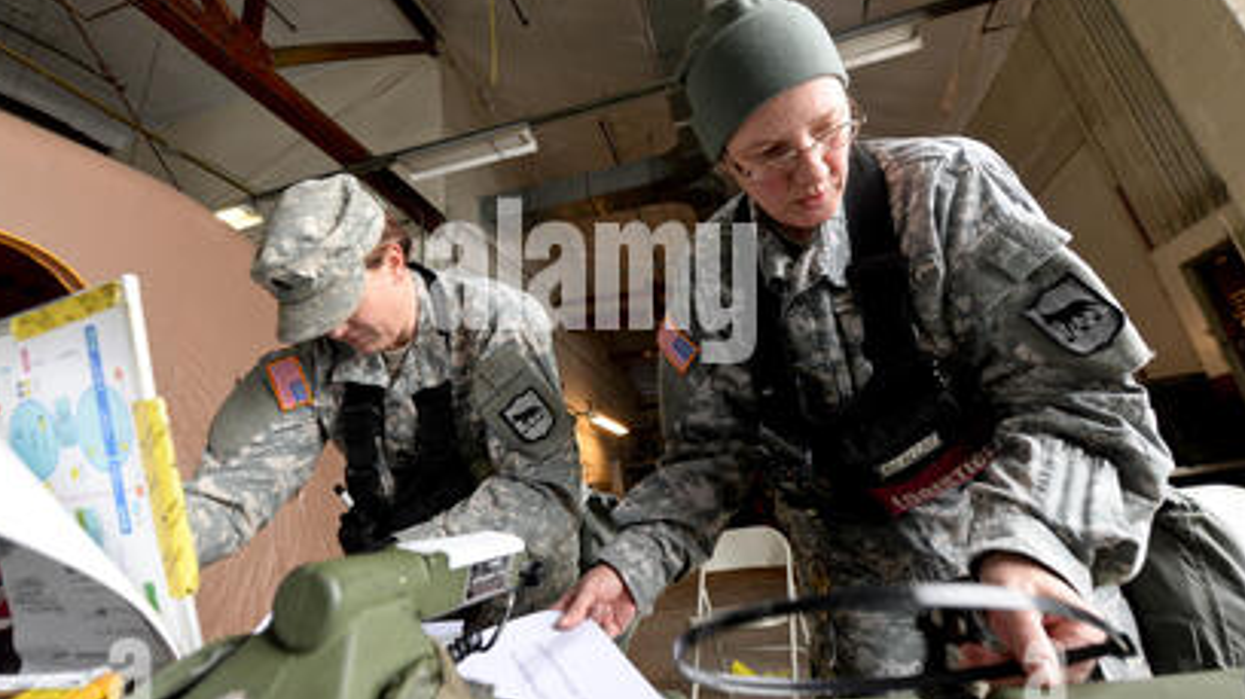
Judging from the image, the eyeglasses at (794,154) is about 15.8cm long.
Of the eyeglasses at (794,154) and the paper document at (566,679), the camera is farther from the eyeglasses.
